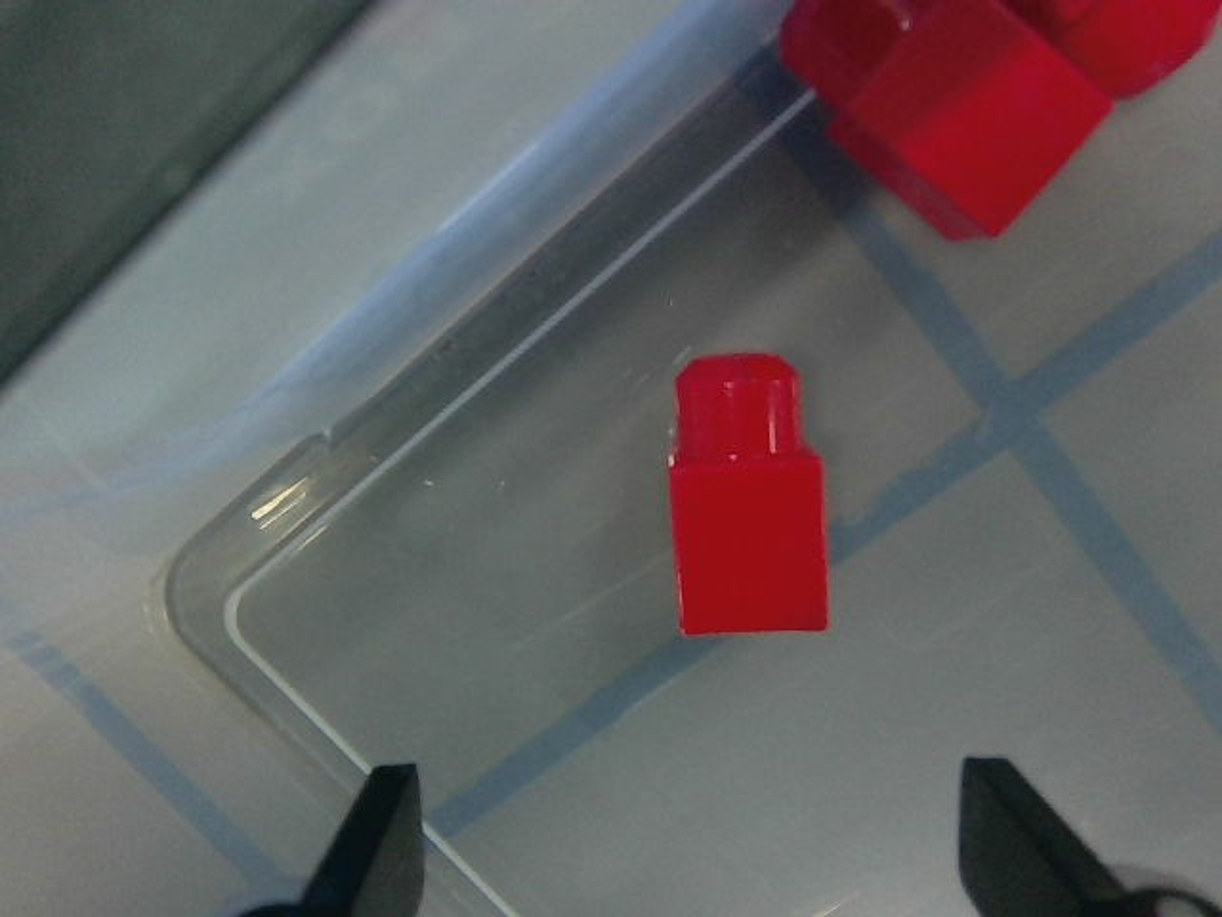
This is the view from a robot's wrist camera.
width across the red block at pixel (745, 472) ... 0.030 metres.
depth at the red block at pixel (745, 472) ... 0.178 metres.
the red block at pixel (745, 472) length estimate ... 0.057 metres.
